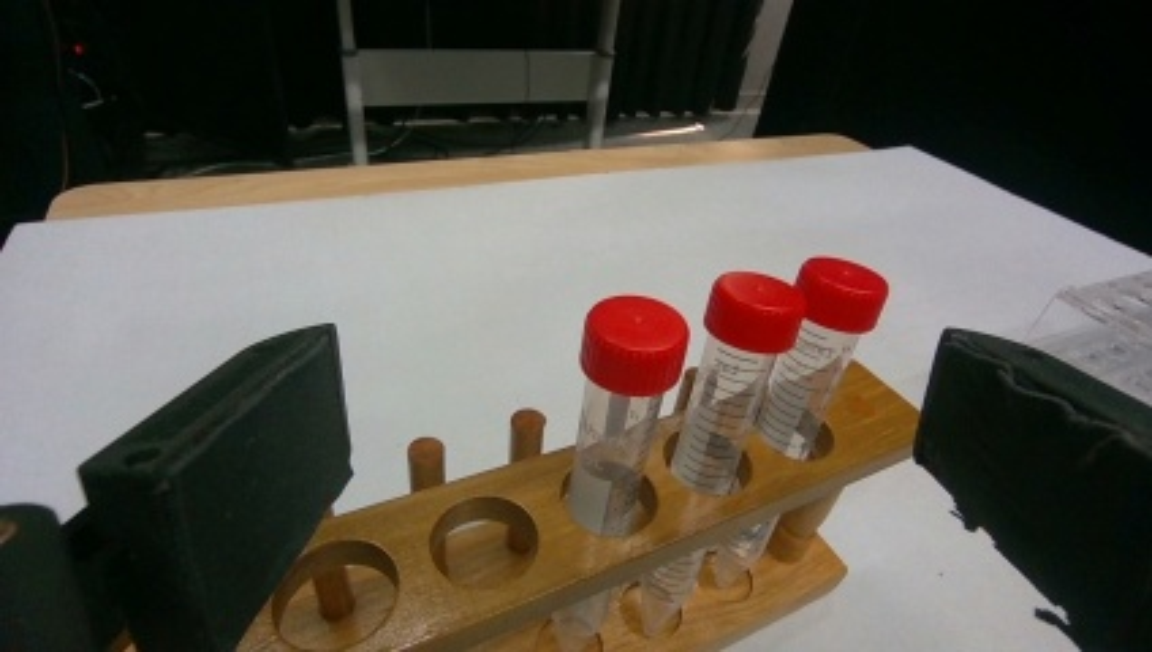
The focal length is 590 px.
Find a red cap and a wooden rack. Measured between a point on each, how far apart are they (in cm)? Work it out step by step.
Red cap: pixel (634, 349), depth ≈ 10.7 cm
Wooden rack: pixel (400, 550), depth ≈ 12.1 cm
Gap in the image plane ≈ 6.3 cm
Depth gap = 12.1 − 10.7 = 1.4 cm
Distance = √(gap in the image plane² + depth gap²) = √(6.3² + 1.4²) = 6.5 cm
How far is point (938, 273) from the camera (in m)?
0.44
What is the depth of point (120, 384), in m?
0.26
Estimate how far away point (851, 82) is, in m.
1.32
